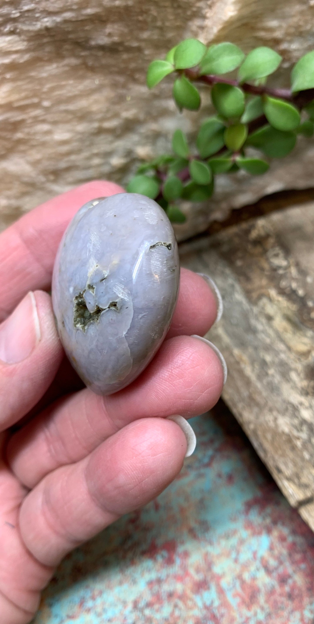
To grasp the small green leaf at x=272, y=141, what opening width is needed in inches? 0.3 in
To grasp the grey jasper heart at x=114, y=288, what opening width is needed in inches? 1.2 in
Give the true size of the small green leaf at x=272, y=141 along its longest axis. Give it in inches. 0.5 in
What length does the grey jasper heart at x=114, y=288 have in inches? 1.9 in
Along the viewing direction, how far away is the small green leaf at x=272, y=141 in inches? 7.3 in
